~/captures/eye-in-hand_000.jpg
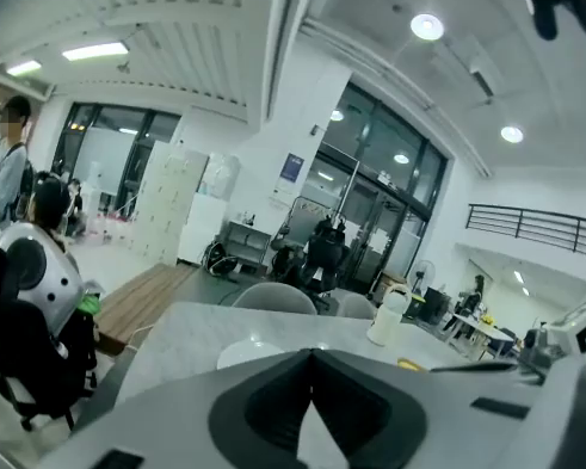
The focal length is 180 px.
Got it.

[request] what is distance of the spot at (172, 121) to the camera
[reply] It's about 2.85 meters away.
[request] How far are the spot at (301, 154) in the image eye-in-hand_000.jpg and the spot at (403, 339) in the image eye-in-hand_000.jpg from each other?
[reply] About 3.15 meters, straight-line.
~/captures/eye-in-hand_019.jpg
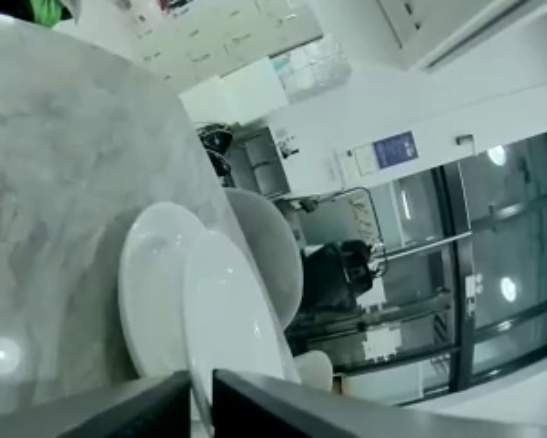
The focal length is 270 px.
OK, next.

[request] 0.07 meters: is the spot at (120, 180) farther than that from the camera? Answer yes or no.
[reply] Yes
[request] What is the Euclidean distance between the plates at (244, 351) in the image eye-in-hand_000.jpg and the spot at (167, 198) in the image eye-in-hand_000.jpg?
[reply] They're about 2.82 meters apart.
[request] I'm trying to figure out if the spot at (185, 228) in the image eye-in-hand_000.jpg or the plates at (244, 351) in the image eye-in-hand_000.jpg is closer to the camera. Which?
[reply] The plates at (244, 351) in the image eye-in-hand_000.jpg, by the look of it.
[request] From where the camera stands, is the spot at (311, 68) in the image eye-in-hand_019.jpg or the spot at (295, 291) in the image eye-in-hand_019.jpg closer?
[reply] The spot at (295, 291) in the image eye-in-hand_019.jpg, I think.
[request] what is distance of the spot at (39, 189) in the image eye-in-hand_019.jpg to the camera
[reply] That's 0.09 meters.
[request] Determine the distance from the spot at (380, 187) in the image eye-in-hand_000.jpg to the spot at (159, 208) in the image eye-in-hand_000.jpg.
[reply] It's about 4.15 meters.
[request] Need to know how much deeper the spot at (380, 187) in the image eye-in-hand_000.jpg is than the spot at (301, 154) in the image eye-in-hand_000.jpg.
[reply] It's 0.62 meters deeper.
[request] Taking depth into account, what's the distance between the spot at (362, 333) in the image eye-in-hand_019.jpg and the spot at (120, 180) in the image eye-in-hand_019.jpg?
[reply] Estimated: 3.98 meters.
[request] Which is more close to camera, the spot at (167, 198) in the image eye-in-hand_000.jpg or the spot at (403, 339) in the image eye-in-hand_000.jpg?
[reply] The spot at (403, 339) in the image eye-in-hand_000.jpg is the nearer one.
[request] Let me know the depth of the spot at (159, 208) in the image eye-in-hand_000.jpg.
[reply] 2.37 meters from the camera.
